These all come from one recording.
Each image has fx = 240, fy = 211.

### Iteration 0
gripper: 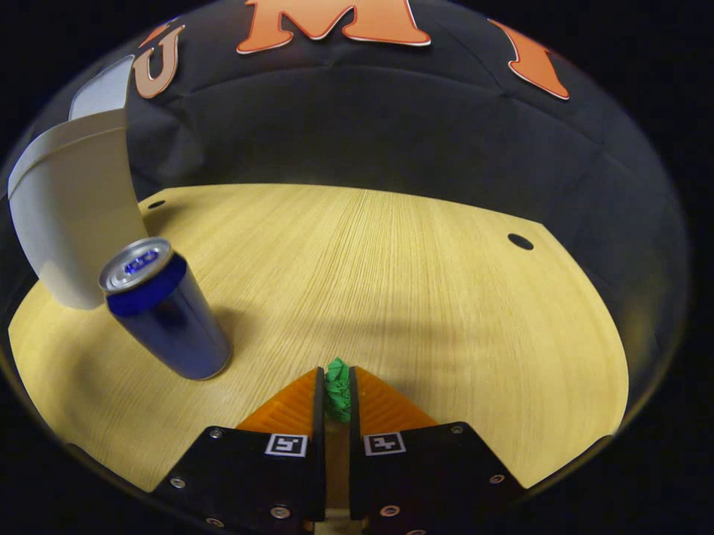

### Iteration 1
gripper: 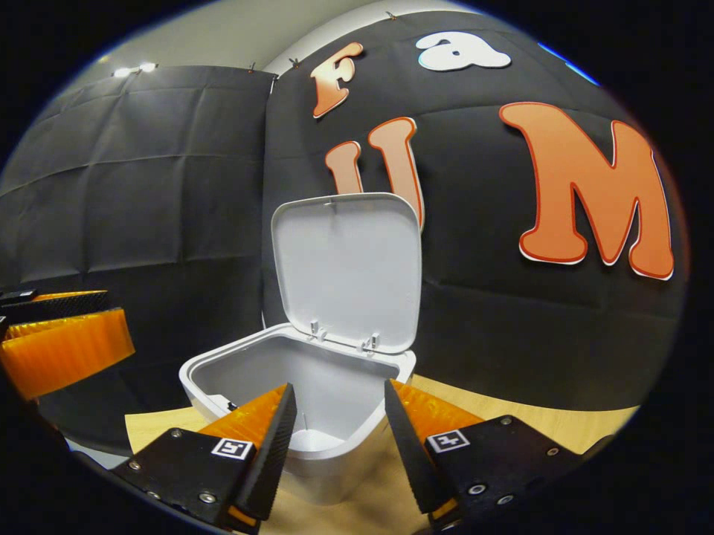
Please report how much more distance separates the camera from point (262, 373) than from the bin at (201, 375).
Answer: 88 mm
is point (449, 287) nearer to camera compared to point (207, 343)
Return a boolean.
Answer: true
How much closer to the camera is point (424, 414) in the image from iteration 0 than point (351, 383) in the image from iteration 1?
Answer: 202 mm
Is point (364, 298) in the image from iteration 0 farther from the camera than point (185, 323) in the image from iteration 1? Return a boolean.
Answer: false
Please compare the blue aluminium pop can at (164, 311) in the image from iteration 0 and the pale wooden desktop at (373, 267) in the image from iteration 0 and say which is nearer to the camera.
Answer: the blue aluminium pop can
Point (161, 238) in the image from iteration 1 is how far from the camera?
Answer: 631 mm
